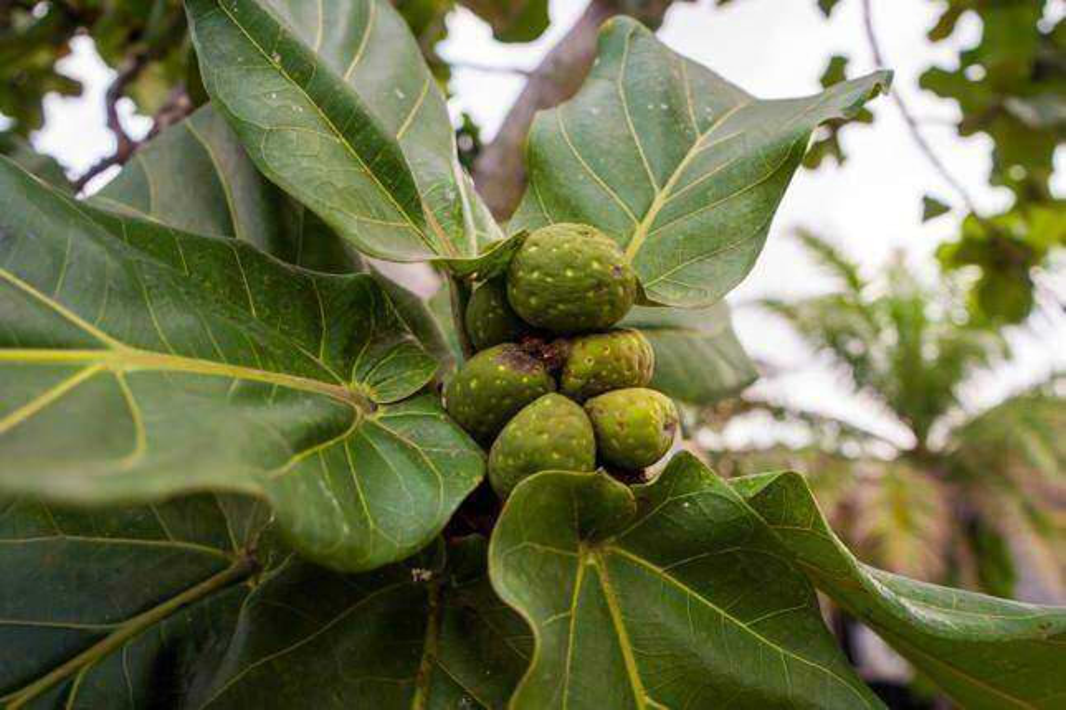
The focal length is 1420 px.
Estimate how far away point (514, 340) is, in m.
0.46
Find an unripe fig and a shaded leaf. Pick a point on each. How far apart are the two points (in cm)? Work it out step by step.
Unripe fig: at (571, 279), depth ≈ 43.6 cm
Shaded leaf: at (671, 164), depth ≈ 52.2 cm
Difference in the image plane ≈ 6.1 cm
Depth difference = 52.2 - 43.6 = 8.6 cm
Total distance = √(difference in the image plane² + depth difference²) = √(6.1² + 8.6²) = 10.5 cm
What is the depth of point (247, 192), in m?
0.52
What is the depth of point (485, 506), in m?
0.45
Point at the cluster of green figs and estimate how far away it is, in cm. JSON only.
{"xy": [561, 364], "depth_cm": 44.8}
